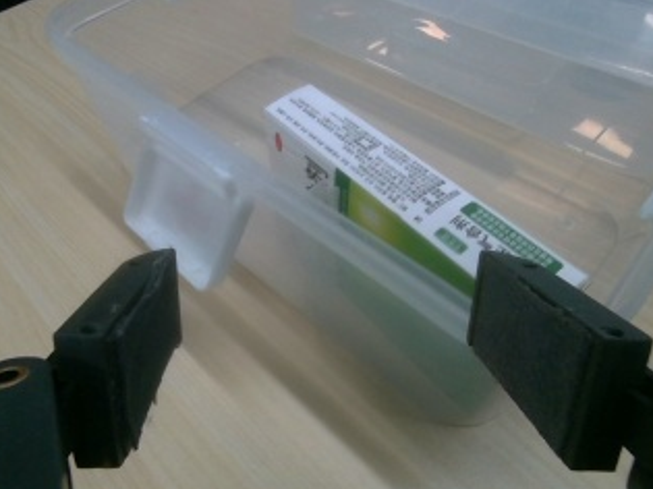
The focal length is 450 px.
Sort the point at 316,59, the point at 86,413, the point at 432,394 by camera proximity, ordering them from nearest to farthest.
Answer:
the point at 86,413, the point at 432,394, the point at 316,59

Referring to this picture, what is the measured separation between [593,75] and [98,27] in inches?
13.82

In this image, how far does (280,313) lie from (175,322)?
0.156 metres

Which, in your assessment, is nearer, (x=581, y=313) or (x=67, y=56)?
(x=581, y=313)

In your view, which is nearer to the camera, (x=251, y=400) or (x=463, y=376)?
(x=463, y=376)

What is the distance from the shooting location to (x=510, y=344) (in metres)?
0.089

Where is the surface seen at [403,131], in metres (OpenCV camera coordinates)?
(0.055, -0.082, 0.335)

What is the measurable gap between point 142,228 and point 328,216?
107 mm

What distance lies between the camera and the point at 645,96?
13.16 inches

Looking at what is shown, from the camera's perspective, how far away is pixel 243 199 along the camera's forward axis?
176mm

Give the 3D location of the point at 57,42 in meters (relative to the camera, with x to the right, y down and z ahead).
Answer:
(-0.152, -0.114, 0.239)

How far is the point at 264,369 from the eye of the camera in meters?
0.225

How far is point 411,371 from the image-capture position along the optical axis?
0.198 metres

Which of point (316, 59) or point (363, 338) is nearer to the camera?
point (363, 338)

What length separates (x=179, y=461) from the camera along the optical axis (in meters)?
0.200

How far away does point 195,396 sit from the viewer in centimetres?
21.7

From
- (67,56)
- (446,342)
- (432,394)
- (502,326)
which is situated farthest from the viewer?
(67,56)

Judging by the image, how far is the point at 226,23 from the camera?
1.341 feet

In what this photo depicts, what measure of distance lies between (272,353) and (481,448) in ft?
0.344

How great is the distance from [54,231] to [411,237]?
0.247 meters

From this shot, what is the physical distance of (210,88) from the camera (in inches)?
14.83

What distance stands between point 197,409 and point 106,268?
0.364 feet

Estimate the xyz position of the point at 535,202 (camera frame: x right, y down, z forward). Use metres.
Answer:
(0.128, -0.026, 0.290)
